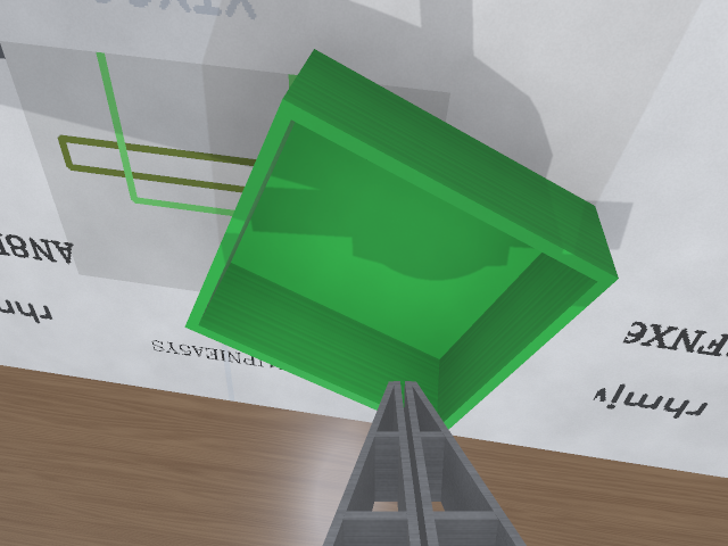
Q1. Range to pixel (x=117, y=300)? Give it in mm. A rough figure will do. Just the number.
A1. 283

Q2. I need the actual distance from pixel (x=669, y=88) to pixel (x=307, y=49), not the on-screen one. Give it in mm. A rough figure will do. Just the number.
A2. 119

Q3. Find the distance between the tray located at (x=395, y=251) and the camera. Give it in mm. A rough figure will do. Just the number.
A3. 236

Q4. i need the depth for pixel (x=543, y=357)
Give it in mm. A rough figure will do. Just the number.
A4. 267

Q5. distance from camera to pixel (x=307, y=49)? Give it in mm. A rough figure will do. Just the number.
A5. 191

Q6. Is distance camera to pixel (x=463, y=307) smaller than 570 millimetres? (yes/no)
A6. Yes.

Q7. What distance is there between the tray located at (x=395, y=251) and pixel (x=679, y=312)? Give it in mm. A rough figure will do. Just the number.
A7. 123

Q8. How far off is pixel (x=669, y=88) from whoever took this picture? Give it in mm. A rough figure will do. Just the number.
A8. 183

